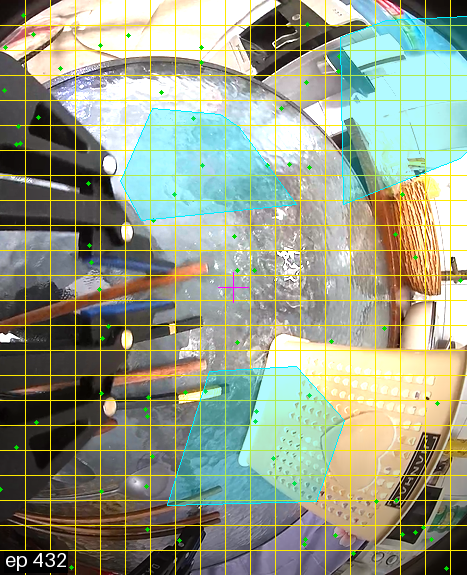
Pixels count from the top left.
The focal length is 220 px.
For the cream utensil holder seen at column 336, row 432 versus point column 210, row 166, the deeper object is point column 210, row 166.
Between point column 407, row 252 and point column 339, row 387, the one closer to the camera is point column 339, row 387.
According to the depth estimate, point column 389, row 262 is 474 millimetres from the camera.
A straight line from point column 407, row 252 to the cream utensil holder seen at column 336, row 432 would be 605 millimetres long.
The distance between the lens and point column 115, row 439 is 106 millimetres.
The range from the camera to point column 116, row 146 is 112 millimetres.
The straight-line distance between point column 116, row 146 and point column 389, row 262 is 632 millimetres.
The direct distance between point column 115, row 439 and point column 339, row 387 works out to 151 millimetres.
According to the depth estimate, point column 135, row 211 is 122 millimetres from the camera.
